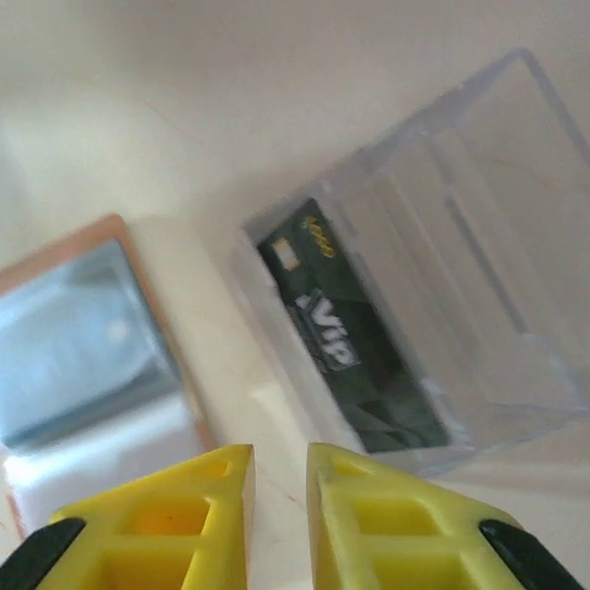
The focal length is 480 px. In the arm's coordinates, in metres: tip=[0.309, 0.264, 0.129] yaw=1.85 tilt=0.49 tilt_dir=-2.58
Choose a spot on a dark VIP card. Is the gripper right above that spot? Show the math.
Dark VIP card: at (376, 390)
Spot straight below the gripper: (316, 381)
Offset right in the image ~ 0.023 m
Offset up in the image ~ 0.000 m
Image right, in the arm's axes = (cos(yaw), sin(yaw)) = (cos(1.85), sin(1.85)) = (-0.276, 0.961)
Image up, in the arm's axes = (-sin(yaw), cos(yaw)) = (-0.961, -0.276)
Move = offset right * image right + offset up * image up = 0.023 * (-0.276, 0.961) + 0.000 * (-0.961, -0.276) = (-0.006, 0.022) m
Goal = tip + move = (0.309, 0.264) + (-0.006, 0.022) = (0.303, 0.286) m
Distance to move = sqrt((-0.006)**2 + 0.022**2) = 0.023 m
Lined up (within 0.02 m)? 0.023 >= 0.02, so no
